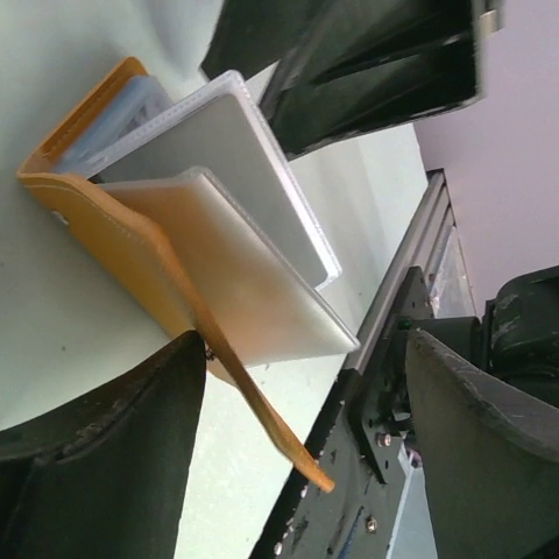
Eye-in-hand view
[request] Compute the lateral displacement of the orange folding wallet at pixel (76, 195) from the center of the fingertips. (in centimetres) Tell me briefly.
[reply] 6.0 cm to the left, approximately.
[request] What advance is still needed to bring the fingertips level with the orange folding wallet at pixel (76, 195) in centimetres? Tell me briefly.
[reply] About 2.1 cm, forward only.
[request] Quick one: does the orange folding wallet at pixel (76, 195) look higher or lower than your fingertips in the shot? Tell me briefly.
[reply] The orange folding wallet at pixel (76, 195) is higher in the shot.
